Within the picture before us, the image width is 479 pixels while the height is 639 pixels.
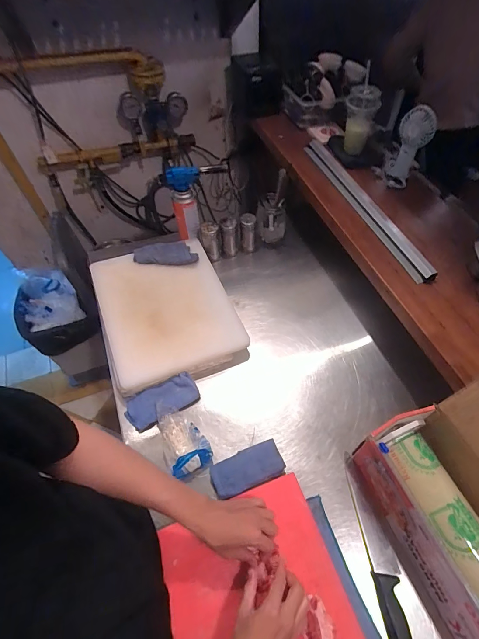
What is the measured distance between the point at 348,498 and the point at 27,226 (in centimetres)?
141.3

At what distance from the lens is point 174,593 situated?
0.49 meters

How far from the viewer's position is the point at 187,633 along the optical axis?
466 millimetres

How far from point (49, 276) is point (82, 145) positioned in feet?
1.75

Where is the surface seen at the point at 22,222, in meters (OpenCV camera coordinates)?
(-0.772, -0.335, 1.320)

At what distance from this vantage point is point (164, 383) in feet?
2.43

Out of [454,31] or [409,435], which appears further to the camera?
[454,31]

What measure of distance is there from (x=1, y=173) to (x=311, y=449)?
4.277 feet

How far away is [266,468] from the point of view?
61.9 cm

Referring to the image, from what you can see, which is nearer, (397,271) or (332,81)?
(397,271)

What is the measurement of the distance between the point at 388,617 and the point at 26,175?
154.5cm

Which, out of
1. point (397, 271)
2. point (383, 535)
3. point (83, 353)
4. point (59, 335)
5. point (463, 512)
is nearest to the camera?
point (463, 512)

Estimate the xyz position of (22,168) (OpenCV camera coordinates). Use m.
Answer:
(-0.697, -0.480, 1.211)

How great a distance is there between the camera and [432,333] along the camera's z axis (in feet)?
2.06

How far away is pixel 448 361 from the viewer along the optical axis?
0.59 metres

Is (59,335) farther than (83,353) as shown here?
No

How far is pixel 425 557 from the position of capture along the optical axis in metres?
0.46

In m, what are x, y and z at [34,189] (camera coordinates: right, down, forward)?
(-0.688, -0.430, 1.254)

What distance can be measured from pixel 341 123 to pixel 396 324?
78.4cm

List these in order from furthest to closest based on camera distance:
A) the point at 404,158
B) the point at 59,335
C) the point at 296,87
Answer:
the point at 59,335
the point at 296,87
the point at 404,158

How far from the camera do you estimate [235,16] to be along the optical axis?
3.228 feet

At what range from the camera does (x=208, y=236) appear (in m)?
0.96

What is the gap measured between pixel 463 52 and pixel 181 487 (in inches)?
62.19
